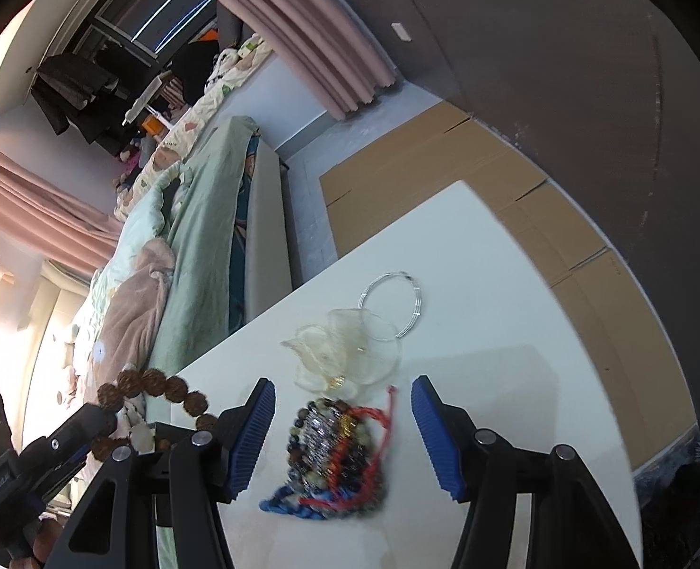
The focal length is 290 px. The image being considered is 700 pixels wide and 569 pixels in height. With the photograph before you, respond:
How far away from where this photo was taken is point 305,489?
6.00 inches

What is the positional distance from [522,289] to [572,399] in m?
0.072

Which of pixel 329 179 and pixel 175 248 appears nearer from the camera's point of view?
pixel 175 248

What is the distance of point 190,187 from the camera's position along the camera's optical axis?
2.766ft

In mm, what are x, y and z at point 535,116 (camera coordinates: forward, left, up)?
(516, -453, 419)

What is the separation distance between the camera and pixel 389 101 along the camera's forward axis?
4.290 feet

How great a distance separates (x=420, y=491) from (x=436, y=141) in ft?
3.563

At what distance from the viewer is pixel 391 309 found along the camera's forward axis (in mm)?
208

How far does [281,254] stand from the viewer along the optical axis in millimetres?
904

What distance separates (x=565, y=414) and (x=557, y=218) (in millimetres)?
663

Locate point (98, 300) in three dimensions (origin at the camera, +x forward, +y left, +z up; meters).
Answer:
(0.938, 1.120, -0.045)

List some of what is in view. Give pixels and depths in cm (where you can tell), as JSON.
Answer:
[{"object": "translucent organza pouch", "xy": [341, 355], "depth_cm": 20.7}, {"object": "thin silver bangle", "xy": [389, 298]}, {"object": "bed", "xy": [199, 228], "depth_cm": 63.6}]

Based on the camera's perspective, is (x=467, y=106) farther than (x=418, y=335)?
Yes

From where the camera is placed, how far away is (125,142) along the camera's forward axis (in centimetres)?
154.6

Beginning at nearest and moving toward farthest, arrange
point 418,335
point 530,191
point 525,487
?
point 525,487
point 418,335
point 530,191

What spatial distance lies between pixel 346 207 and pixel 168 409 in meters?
0.901

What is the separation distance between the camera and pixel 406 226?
23.4 centimetres

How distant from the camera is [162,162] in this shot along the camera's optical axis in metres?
1.394
